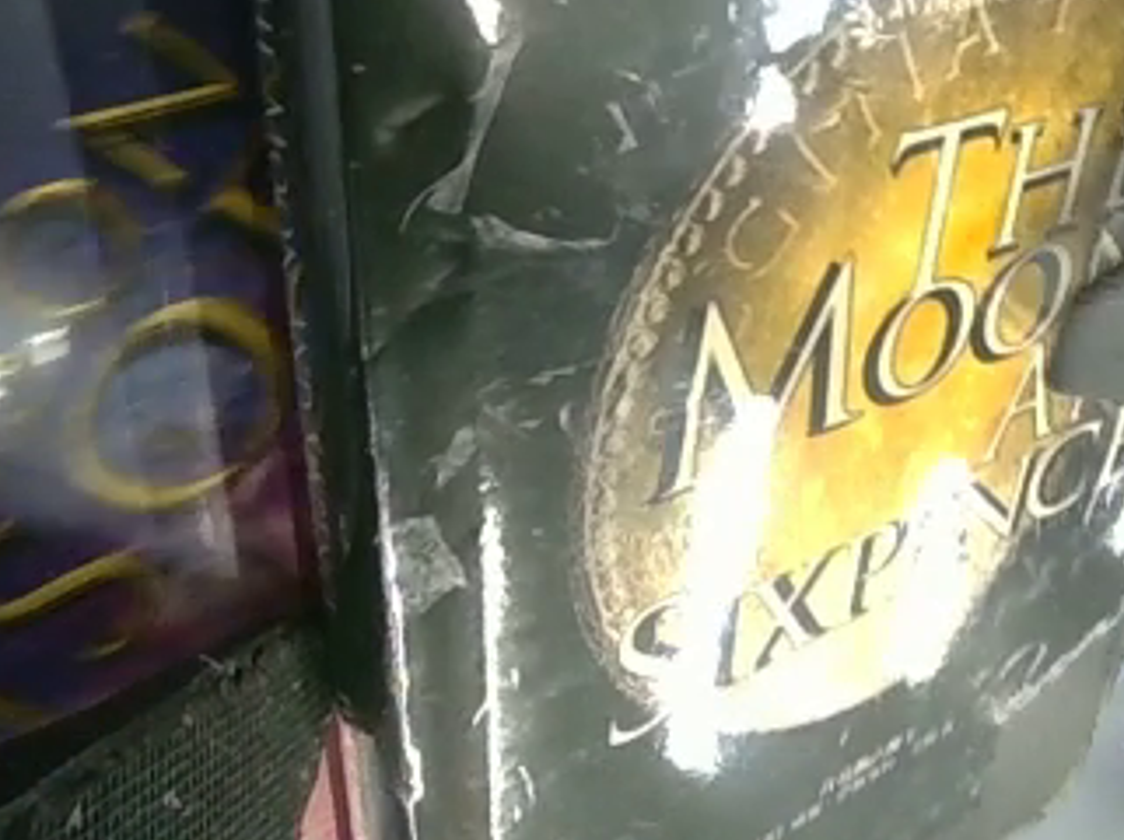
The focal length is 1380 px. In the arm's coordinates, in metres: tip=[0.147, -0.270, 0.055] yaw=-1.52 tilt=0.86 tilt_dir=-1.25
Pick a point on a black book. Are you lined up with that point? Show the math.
Black book: pixel (751, 365)
Where the gripper would land if it went straight down: (667, 572)
Offset right in the picture ≈ 0.012 m
Offset up in the picture ≈ 0.022 m
Picture right, in the arm's axes = (cos(yaw), sin(yaw)) = (cos(-1.52), sin(-1.52)) = (0.051, -0.999)
Picture up, in the arm's axes = (-sin(yaw), cos(yaw)) = (0.999, 0.051)
Move = offset right × picture right + offset up × picture up = 0.012 × (0.051, -0.999) + 0.022 × (0.999, 0.051) = (0.023, -0.011) m
Target = tip + move = (0.147, -0.270) + (0.023, -0.011) = (0.170, -0.281) m
Distance to move = √(0.023² + (-0.011)²) = 0.025 m
Lined up (within 0.02 m)? 0.025 ≥ 0.02, so no
